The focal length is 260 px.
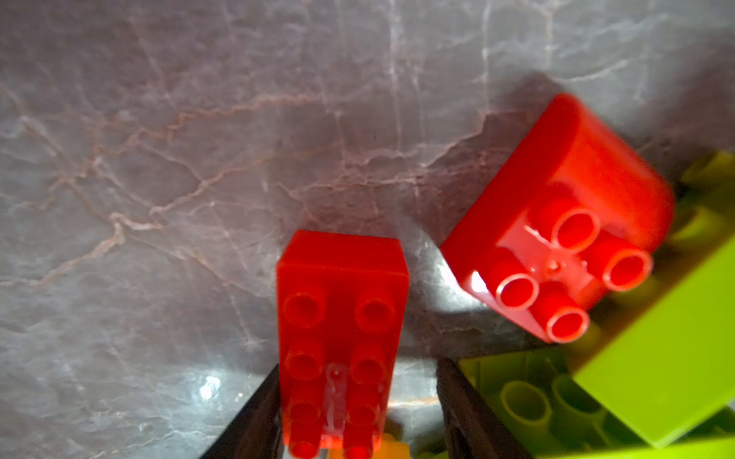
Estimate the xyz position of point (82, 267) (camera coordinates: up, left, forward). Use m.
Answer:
(-0.012, 0.089, 0.082)

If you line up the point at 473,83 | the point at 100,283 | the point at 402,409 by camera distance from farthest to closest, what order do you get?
the point at 402,409 > the point at 100,283 > the point at 473,83

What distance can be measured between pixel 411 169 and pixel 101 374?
0.135 meters

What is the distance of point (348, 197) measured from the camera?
0.240 feet

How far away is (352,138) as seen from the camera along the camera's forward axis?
0.068 meters

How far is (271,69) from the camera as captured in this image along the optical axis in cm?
6.2

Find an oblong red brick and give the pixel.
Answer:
[342,318]

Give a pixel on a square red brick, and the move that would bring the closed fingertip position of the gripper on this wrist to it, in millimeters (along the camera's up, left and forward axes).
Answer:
[557,238], offset (49, -41, -40)

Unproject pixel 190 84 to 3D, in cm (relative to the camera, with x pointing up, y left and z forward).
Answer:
(3.3, 4.3, 6.3)

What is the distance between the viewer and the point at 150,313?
8.8 centimetres

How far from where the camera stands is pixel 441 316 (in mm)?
88

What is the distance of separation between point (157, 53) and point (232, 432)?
0.286 feet

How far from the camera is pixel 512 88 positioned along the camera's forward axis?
63mm

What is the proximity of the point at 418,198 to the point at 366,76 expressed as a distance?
0.032 metres

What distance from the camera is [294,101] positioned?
0.065 meters

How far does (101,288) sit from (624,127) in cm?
16.0

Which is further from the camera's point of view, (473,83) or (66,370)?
(66,370)

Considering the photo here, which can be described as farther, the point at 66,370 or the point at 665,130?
the point at 66,370

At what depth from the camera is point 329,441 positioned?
0.081 metres
